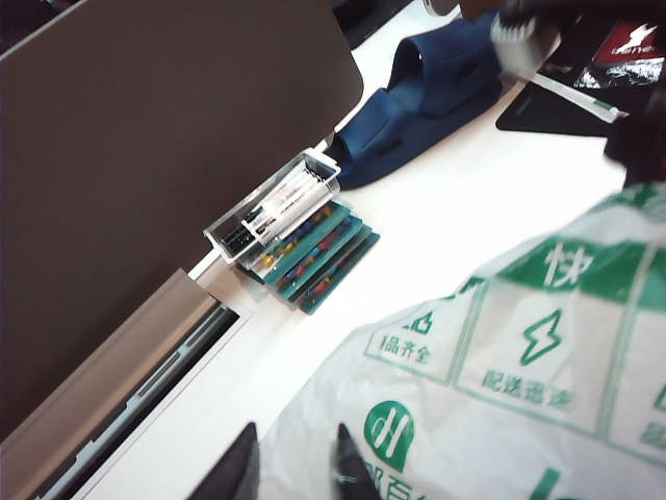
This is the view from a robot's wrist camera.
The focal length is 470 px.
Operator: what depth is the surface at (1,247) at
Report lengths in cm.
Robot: approx. 51.2 centimetres
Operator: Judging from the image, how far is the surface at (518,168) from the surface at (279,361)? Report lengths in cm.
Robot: approx. 34.1 centimetres
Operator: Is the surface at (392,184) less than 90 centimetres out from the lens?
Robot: yes
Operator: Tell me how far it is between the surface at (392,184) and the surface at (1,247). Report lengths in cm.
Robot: approx. 45.7 centimetres
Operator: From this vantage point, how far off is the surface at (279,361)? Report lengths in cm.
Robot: approx. 50.3 centimetres
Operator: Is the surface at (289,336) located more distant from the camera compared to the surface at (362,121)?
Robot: no
